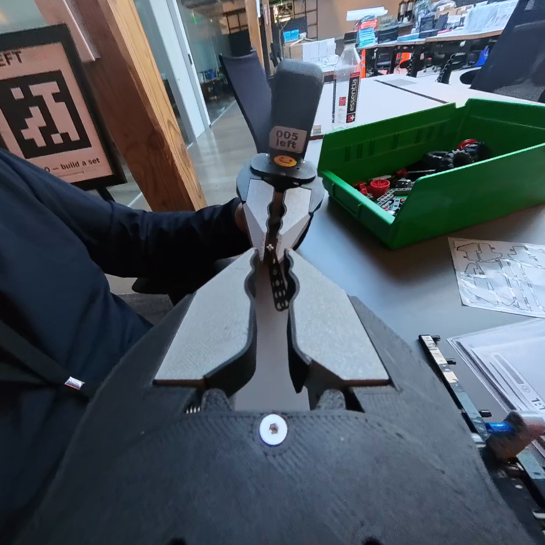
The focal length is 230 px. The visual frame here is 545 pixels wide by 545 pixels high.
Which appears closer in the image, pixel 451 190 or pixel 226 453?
pixel 226 453

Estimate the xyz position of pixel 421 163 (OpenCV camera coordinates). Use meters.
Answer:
(0.282, -0.207, 0.434)

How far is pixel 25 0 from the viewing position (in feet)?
6.972

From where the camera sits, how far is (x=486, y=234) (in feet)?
0.990

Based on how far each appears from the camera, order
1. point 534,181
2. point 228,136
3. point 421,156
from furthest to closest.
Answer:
point 228,136, point 421,156, point 534,181

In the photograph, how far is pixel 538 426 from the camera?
0.310ft

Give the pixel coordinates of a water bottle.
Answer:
[348, 88]

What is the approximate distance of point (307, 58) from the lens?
10.111 ft

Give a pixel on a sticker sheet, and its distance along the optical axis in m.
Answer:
[501,274], 0.254 m

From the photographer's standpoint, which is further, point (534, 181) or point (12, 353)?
point (534, 181)

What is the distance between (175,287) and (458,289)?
1.391 feet

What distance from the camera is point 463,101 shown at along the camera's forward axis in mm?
765

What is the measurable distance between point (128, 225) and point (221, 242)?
0.155 m

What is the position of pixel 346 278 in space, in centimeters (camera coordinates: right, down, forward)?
(9.2, 0.7, 28.3)

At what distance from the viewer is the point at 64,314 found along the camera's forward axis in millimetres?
266

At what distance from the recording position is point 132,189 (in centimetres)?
282.4

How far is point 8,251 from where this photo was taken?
0.246 metres

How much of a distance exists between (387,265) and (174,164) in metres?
0.832

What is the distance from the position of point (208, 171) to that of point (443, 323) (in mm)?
3228
